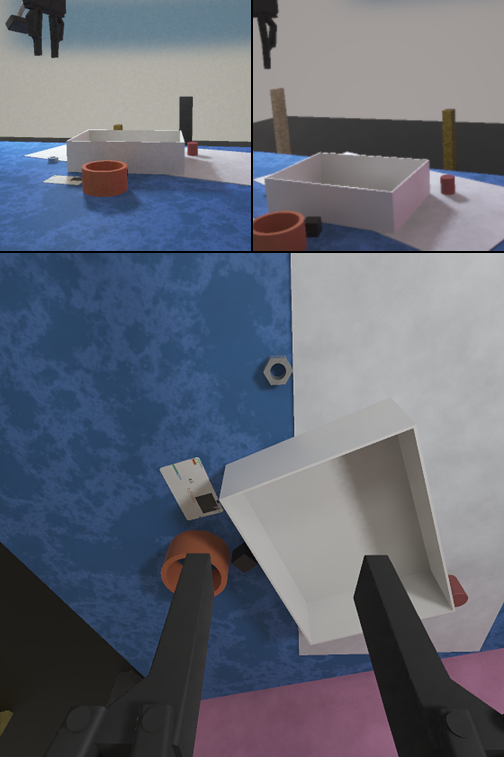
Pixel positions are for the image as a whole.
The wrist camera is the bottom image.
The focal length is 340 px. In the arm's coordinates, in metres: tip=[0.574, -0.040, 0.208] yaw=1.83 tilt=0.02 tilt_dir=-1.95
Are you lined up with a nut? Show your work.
Nut: pixel (284, 376)
Where the gripper would land: (271, 368)
Offset right in the image ≈ 0.012 m
Offset up in the image ≈ -0.005 m
Image right, in the arm's axes = (cos(yaw), sin(yaw)) = (cos(1.83), sin(1.83)) = (-0.256, 0.967)
Image up, in the arm's axes = (-sin(yaw), cos(yaw)) = (-0.967, -0.256)
Move = offset right × image right + offset up × image up = 0.012 × (-0.256, 0.967) + (-0.005) × (-0.967, -0.256) = (0.002, 0.013) m
Goal = tip + move = (0.574, -0.040) + (0.002, 0.013) = (0.576, -0.027) m
Length of the move = √(0.002² + 0.013²) = 0.013 m
Lined up (within 0.02 m)? 0.013 < 0.02, so yes
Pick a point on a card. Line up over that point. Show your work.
Card: pixel (192, 488)
Where the gripper would land: (271, 368)
Offset right in the image ≈ -0.098 m
Offset up in the image ≈ -0.148 m
Image right, in the arm's axes = (cos(yaw), sin(yaw)) = (cos(1.83), sin(1.83)) = (-0.256, 0.967)
Image up, in the arm's axes = (-sin(yaw), cos(yaw)) = (-0.967, -0.256)
Move = offset right × image right + offset up × image up = -0.098 × (-0.256, 0.967) + (-0.148) × (-0.967, -0.256) = (0.168, -0.057) m
Goal = tip + move = (0.574, -0.040) + (0.168, -0.057) = (0.742, -0.097) m
Length of the move = √(0.168² + (-0.057)²) = 0.177 m
Lined up before moving (within 0.02 m)? 0.177 ≥ 0.02, so no
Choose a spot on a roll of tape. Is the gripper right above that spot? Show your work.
Roll of tape: pixel (199, 545)
Where the gripper would land: (271, 368)
Offset right in the image ≈ -0.091 m
Offset up in the image ≈ -0.219 m
Image right, in the arm's axes = (cos(yaw), sin(yaw)) = (cos(1.83), sin(1.83)) = (-0.256, 0.967)
Image up, in the arm's axes = (-sin(yaw), cos(yaw)) = (-0.967, -0.256)
Move = offset right × image right + offset up × image up = -0.091 × (-0.256, 0.967) + (-0.219) × (-0.967, -0.256) = (0.235, -0.032) m
Goal = tip + move = (0.574, -0.040) + (0.235, -0.032) = (0.809, -0.072) m
Length of the move = √(0.235² + (-0.032)²) = 0.237 m
Lined up (within 0.02 m)? 0.237 ≥ 0.02, so no
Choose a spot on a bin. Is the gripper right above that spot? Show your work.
Bin: pixel (340, 516)
Where the gripper would land: (271, 368)
Offset right in the image ≈ 0.097 m
Offset up in the image ≈ -0.187 m
Image right, in the arm's axes = (cos(yaw), sin(yaw)) = (cos(1.83), sin(1.83)) = (-0.256, 0.967)
Image up, in the arm's axes = (-sin(yaw), cos(yaw)) = (-0.967, -0.256)
Move = offset right × image right + offset up × image up = 0.097 × (-0.256, 0.967) + (-0.187) × (-0.967, -0.256) = (0.156, 0.142) m
Goal = tip + move = (0.574, -0.040) + (0.156, 0.142) = (0.730, 0.102) m
Length of the move = √(0.156² + 0.142²) = 0.211 m
Lined up (within 0.02 m)? 0.211 ≥ 0.02, so no
